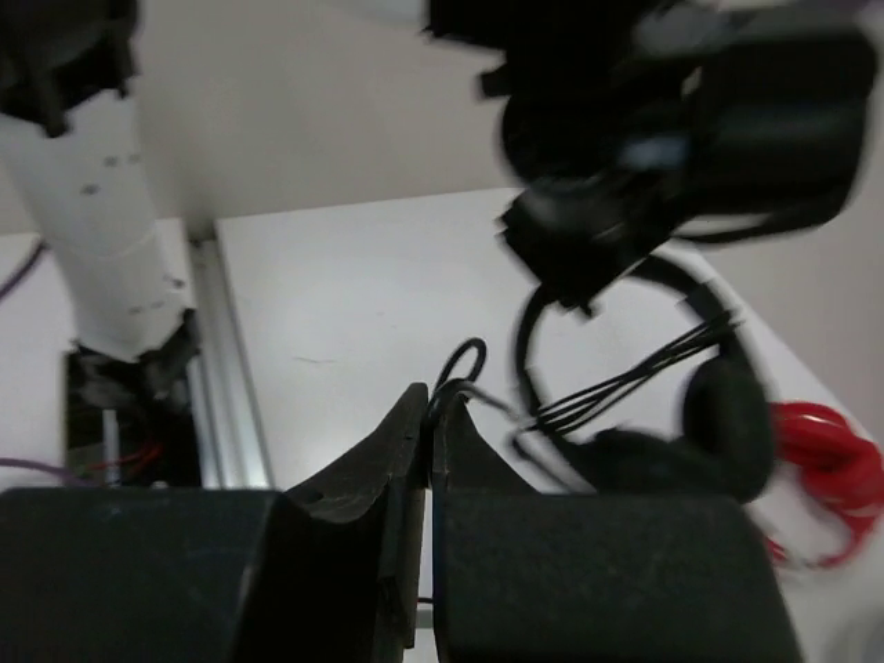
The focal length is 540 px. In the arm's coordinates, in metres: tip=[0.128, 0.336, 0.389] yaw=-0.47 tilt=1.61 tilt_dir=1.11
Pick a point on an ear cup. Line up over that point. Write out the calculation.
Ear cup: pixel (725, 413)
Where the gripper would land: below the image
Error right in the image ~ 0.189 m
Error up in the image ~ 0.095 m
Image right, in the arm's axes = (cos(yaw), sin(yaw)) = (cos(-0.47), sin(-0.47)) = (0.892, -0.453)
Image up, in the arm's axes = (-sin(yaw), cos(yaw)) = (0.453, 0.892)
Move = error right * image right + error up * image up = 0.189 * (0.892, -0.453) + 0.095 * (0.453, 0.892) = (0.212, -0.001) m
Target = tip + move = (0.128, 0.336) + (0.212, -0.001) = (0.340, 0.335) m
Distance to move = sqrt(0.212**2 + (-0.001)**2) = 0.212 m
Lined up before the move (within 0.02 m)? 0.212 >= 0.02, so no
